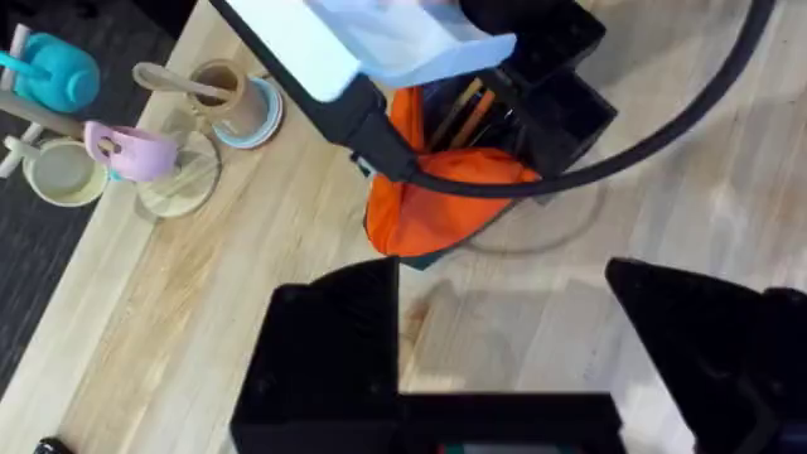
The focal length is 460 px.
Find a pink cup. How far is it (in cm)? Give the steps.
Pixel: (141, 158)
Opposite edges: (119, 175), (134, 129)
Apparent span = sqrt((134 - 119)^2 + (175 - 129)^2) = 48 px
Actual span: about 4.1 cm
Depth = focal length * actual span / apparent span = 460 * 4.1 / 48 = 39.3 cm
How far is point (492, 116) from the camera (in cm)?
40.2
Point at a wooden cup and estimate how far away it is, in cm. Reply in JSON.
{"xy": [236, 115], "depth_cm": 44.5}
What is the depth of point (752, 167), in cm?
37.4
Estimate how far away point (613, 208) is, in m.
0.392
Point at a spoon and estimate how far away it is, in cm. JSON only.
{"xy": [153, 76], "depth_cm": 40.9}
